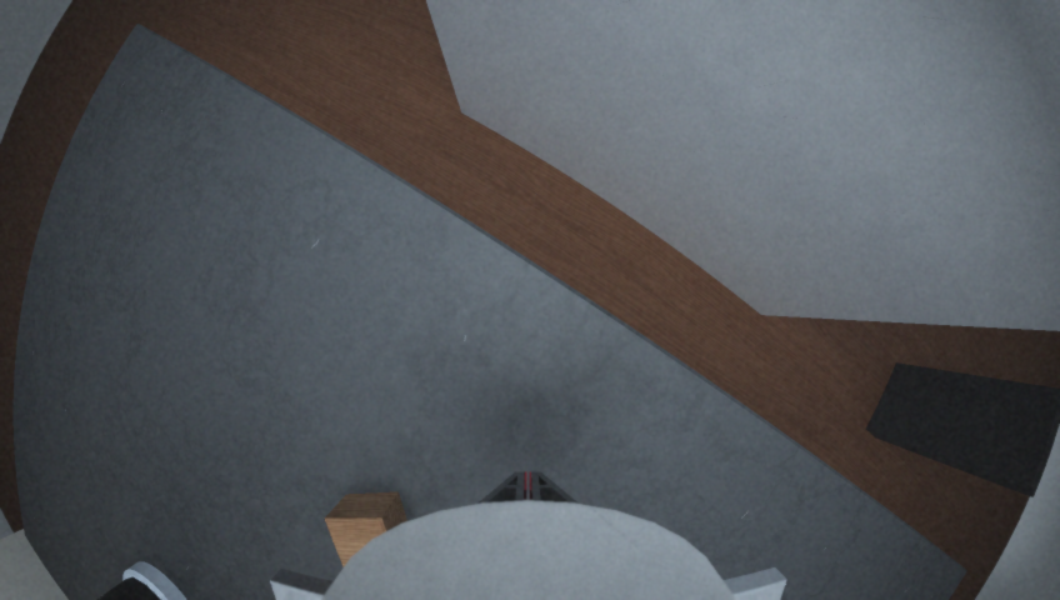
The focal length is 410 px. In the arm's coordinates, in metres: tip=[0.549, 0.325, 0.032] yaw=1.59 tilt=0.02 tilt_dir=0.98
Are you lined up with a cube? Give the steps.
Cube: pixel (363, 520)
Going straight down, the gripper lands at: (526, 430)
Error right in the image ≈ -0.077 m
Error up in the image ≈ -0.039 m
Image right, in the arm's axes = (cos(yaw), sin(yaw)) = (cos(1.59), sin(1.59)) = (-0.019, 1.000)
Image up, in the arm's axes = (-sin(yaw), cos(yaw)) = (-1.000, -0.019)
Move = error right × image right + error up × image up = -0.077 × (-0.019, 1.000) + (-0.039) × (-1.000, -0.019) = (0.040, -0.076) m
Goal = tip + move = (0.549, 0.325) + (0.040, -0.076) = (0.589, 0.249) m
Length of the move = √(0.040² + (-0.076)²) = 0.086 m
Lined up (within 0.02 m)? 0.086 ≥ 0.02, so no
